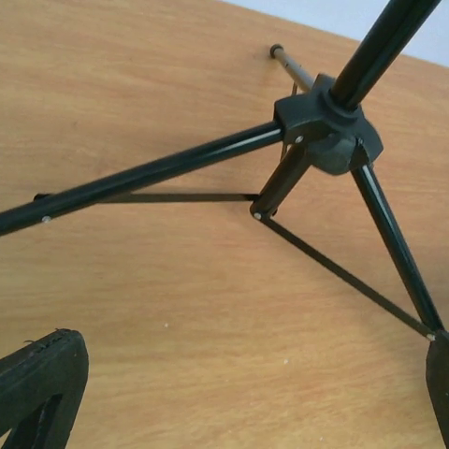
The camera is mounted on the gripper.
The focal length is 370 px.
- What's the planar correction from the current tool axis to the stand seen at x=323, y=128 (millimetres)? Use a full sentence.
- In the gripper's own frame, pointing the fingers straight at the stand seen at x=323, y=128 calls for a shift of 36 mm right and 29 mm up.
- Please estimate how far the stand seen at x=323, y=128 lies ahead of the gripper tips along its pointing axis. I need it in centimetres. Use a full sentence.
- The approach-axis offset between the TCP and the stand seen at x=323, y=128 is 14 cm.
